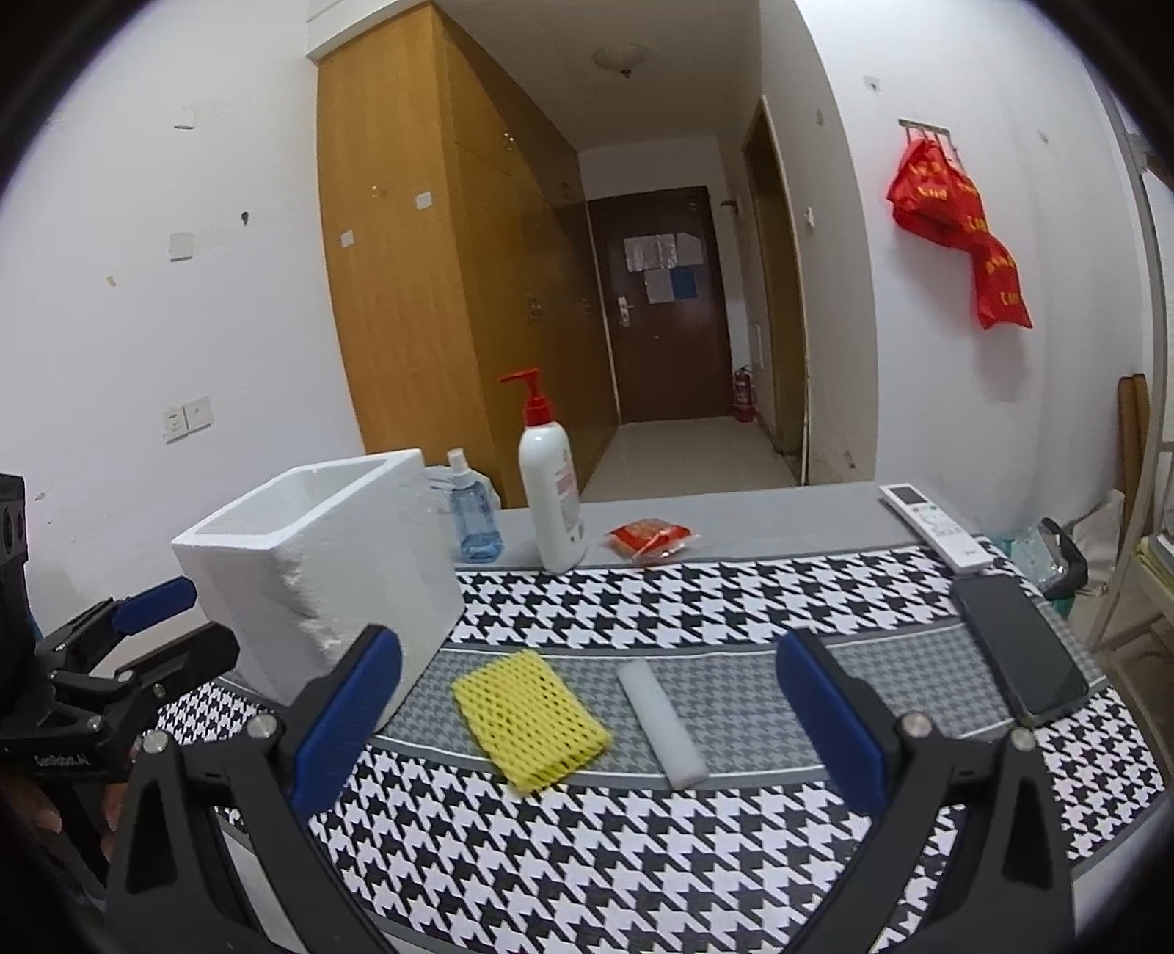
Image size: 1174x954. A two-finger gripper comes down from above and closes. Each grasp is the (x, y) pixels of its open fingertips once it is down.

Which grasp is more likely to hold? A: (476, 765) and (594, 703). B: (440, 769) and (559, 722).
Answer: A

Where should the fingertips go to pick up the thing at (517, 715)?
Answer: [[466, 748], [581, 689]]

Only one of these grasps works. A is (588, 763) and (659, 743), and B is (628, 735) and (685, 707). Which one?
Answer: B

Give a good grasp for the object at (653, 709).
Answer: [[624, 733], [690, 710]]

